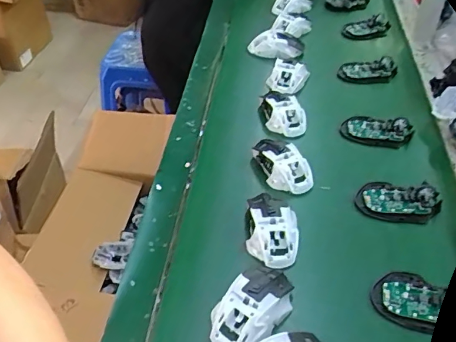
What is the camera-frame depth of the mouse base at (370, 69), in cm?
91.1
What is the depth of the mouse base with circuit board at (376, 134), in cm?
76.9
